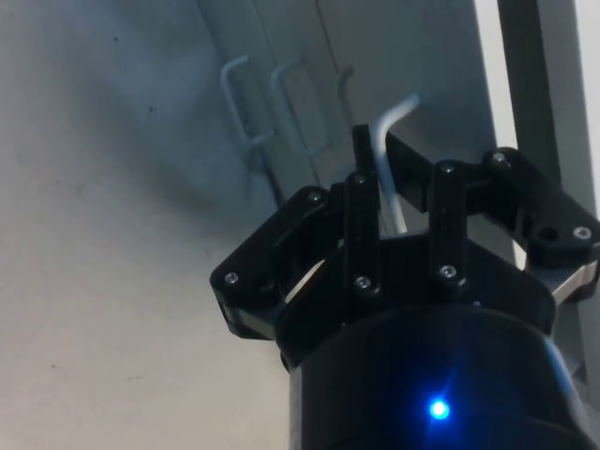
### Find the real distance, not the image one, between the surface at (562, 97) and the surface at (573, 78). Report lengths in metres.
0.010 m

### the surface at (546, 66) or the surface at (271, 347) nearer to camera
the surface at (546, 66)

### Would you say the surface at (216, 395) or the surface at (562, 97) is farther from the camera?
the surface at (216, 395)

